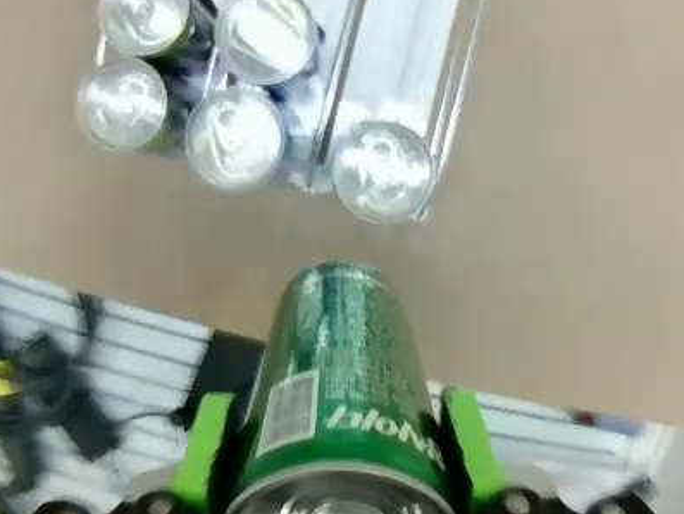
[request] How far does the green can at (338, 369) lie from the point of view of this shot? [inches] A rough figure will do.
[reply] Approximately 6 inches.
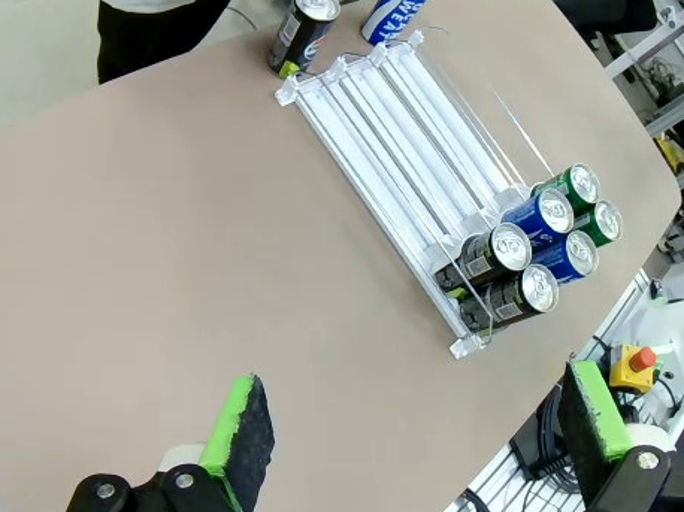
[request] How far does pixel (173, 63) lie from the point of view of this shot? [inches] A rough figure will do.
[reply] Approximately 23 inches.
